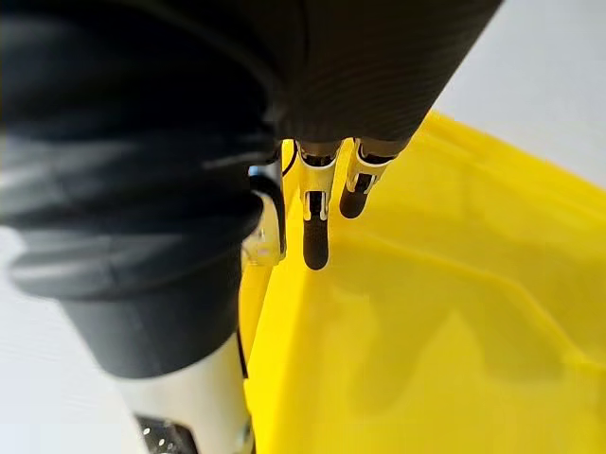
Operator: What's nearer the camera in this picture, the yellow lid located at (426, 313) or pixel (350, 208)?
Robot: pixel (350, 208)
Operator: Check whether the distance from the camera to pixel (365, 256) is below 0.1 meters. (Y/N)
Robot: N
Operator: Need depth of pixel (306, 157) from the camera. In m, please. Number only.
Robot: 0.118
Operator: Quick one: depth of pixel (27, 168) (m)? Number only.
Robot: 0.039
Operator: Which is closest to the camera between pixel (72, 45) and pixel (465, 376)?
Robot: pixel (72, 45)
Operator: Does the gap between the lens and pixel (178, 388) exceed 0.03 meters? (Y/N)
Robot: Y
